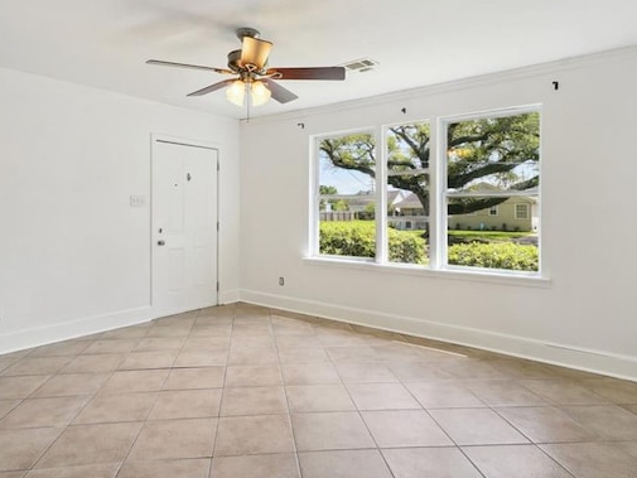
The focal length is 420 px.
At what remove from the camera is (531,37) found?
9.97 ft

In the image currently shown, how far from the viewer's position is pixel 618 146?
3309mm

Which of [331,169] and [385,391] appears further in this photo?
[331,169]

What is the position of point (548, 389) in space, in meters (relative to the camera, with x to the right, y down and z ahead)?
(1.63, 1.07, 3.07)

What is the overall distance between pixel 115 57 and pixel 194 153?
1917 millimetres

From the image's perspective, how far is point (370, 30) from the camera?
2.91 metres

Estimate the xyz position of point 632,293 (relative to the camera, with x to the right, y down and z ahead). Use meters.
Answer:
(2.38, 0.41, 3.29)

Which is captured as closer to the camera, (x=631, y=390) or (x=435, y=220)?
(x=631, y=390)

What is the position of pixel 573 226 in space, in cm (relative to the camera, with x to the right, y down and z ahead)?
(208, -11, 352)

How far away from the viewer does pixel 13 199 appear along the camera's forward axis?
11.9ft

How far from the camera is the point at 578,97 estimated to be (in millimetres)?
3458

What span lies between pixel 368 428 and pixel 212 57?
2962 millimetres

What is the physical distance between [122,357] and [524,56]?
4.18 m

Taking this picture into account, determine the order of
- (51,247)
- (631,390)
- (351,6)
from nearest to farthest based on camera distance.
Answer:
(351,6) → (631,390) → (51,247)

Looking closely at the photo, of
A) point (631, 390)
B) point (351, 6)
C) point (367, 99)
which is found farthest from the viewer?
point (367, 99)

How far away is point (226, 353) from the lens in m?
3.69

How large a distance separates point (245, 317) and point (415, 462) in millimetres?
3122

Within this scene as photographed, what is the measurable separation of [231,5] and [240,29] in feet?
1.01

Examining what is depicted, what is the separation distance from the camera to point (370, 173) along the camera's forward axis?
4.81m

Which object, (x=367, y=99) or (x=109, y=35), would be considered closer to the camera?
(x=109, y=35)

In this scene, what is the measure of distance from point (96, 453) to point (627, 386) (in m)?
3.55

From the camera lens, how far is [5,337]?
11.9 ft

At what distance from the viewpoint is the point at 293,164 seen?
527 cm
